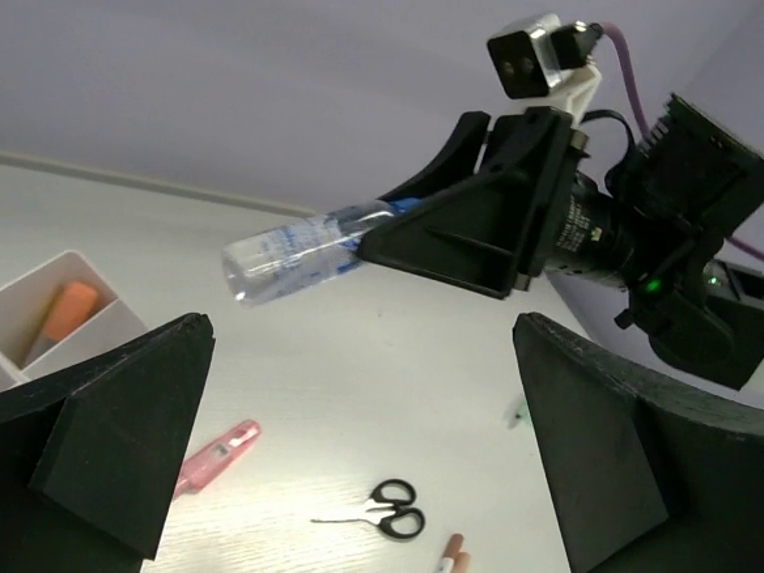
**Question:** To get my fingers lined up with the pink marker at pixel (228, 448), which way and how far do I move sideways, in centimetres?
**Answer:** 13 cm to the left to line up with the pink marker at pixel (228, 448).

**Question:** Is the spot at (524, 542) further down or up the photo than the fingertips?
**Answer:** In the photo, the spot at (524, 542) appears further down.

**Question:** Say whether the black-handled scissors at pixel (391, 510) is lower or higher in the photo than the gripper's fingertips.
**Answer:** The black-handled scissors at pixel (391, 510) is lower in the photo.

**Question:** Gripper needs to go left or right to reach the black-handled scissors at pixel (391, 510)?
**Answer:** right

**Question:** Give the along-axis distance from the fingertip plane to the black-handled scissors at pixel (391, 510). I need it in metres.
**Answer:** About 0.05 m along the axis.

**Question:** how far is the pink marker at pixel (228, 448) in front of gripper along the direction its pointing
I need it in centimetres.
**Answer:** 8 cm forward.

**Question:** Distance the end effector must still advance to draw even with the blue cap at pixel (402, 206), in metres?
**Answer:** About 0.10 m.

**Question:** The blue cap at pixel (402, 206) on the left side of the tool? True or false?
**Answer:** False.

